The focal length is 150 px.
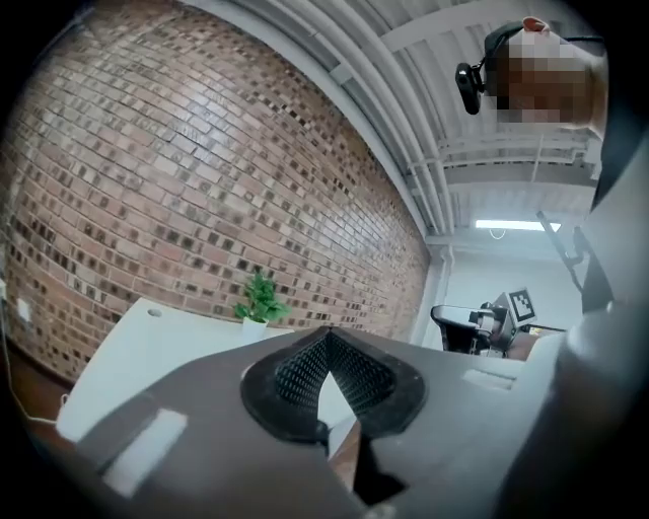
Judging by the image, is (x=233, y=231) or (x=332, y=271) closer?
(x=233, y=231)

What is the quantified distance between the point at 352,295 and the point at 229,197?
1.096 meters

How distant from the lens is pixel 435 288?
2.797 m

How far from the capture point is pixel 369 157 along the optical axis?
4.090 feet

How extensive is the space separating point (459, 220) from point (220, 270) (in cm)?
361.3

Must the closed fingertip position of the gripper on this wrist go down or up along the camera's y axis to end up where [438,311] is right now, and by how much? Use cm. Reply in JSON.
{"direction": "down", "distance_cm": 4.2}

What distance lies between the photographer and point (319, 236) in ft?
3.161

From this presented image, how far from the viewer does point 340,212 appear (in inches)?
41.76

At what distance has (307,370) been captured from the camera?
0.079 m

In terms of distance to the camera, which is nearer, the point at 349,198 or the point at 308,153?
the point at 308,153

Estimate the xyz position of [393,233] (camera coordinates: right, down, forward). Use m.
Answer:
(0.777, -0.261, 1.658)

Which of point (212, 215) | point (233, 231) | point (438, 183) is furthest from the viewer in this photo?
point (438, 183)

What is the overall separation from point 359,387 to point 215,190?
787mm

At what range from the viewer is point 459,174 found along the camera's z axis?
145.0 centimetres

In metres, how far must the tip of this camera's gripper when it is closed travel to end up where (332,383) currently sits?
0.561

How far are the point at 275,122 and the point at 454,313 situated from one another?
1.082 meters

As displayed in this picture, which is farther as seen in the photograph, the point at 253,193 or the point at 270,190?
the point at 270,190

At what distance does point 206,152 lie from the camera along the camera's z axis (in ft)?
1.615

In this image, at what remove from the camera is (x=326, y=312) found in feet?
3.501

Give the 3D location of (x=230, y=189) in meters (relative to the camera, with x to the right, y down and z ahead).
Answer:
(-0.431, -0.306, 0.596)

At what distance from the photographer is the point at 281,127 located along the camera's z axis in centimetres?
69.4

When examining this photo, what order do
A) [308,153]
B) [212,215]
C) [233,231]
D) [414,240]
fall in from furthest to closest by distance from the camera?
[414,240] → [308,153] → [233,231] → [212,215]

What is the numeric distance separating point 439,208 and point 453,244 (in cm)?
92.3

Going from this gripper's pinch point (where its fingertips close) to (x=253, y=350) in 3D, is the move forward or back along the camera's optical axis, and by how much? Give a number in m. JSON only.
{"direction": "back", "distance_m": 0.036}

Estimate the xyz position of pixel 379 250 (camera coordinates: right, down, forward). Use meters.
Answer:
(0.534, -0.055, 1.471)

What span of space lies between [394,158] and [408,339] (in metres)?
3.239

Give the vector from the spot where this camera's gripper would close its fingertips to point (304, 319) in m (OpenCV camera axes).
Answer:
(-0.146, 0.360, 0.836)
